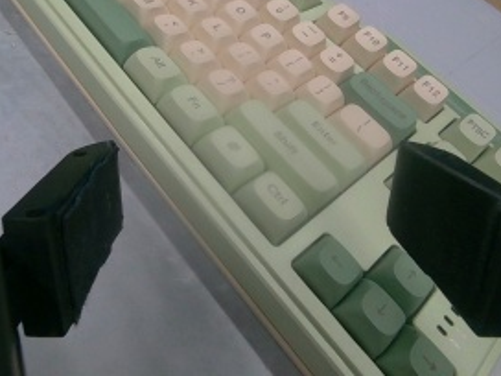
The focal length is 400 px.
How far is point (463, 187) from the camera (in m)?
0.077
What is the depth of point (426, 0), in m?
0.336
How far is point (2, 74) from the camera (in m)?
0.170
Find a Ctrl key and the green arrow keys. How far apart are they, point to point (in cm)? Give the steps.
Ctrl key: at (277, 201), depth ~ 13.7 cm
Green arrow keys: at (363, 288), depth ~ 12.8 cm
Offset across the image ~ 3.8 cm
Depth offset = 13.7 - 12.8 = 0.9 cm
Distance = sqrt(offset across the image**2 + depth offset**2) = sqrt(3.8**2 + 0.9**2) = 3.9 cm
